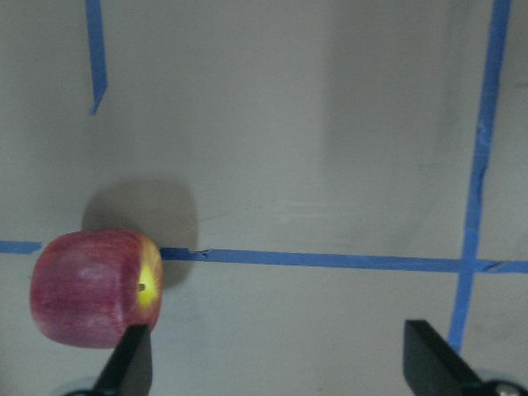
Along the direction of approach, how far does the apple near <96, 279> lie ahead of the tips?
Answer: approx. 7.8 cm
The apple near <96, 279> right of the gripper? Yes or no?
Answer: no
